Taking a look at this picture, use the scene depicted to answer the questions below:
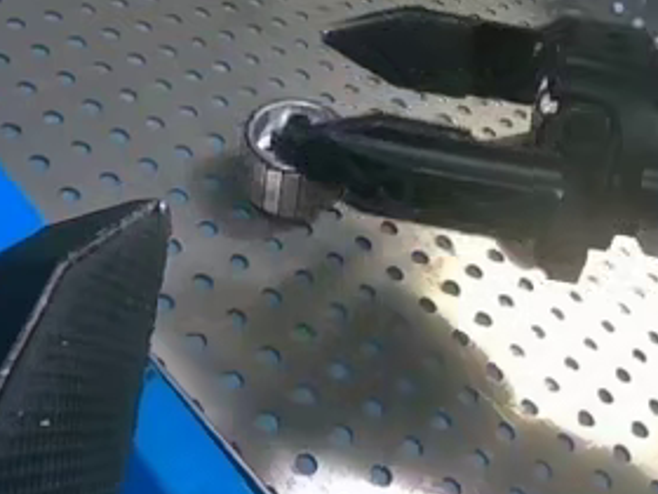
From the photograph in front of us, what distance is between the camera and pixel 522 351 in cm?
30.3

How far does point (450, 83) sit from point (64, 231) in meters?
0.23

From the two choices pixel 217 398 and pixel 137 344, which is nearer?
pixel 137 344

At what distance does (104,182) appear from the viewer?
27.8 centimetres

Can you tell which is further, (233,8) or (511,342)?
(233,8)

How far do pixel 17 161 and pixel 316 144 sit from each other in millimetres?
87

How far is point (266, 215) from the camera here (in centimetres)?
29.5

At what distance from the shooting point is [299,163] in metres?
0.27

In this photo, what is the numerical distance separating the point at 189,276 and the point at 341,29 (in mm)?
98

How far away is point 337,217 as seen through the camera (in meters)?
0.31

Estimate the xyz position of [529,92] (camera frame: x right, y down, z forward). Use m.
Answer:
(0.066, -0.050, 0.298)

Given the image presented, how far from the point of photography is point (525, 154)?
0.809ft

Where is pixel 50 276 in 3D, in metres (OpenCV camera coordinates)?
(-0.023, 0.002, 0.079)

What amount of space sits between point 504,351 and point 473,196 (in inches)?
2.82

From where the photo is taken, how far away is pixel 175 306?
0.26m

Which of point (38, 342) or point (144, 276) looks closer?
point (38, 342)

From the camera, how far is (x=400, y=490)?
25.1 centimetres

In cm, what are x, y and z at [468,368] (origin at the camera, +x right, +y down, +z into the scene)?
(4.3, 3.7, 28.9)

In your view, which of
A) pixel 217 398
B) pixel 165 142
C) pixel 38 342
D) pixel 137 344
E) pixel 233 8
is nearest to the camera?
pixel 38 342

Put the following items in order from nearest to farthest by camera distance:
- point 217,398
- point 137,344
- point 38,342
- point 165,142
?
point 38,342 → point 137,344 → point 217,398 → point 165,142

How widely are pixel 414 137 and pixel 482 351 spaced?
81 mm

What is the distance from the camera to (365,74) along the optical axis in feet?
1.21

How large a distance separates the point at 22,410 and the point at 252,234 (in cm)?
21.8
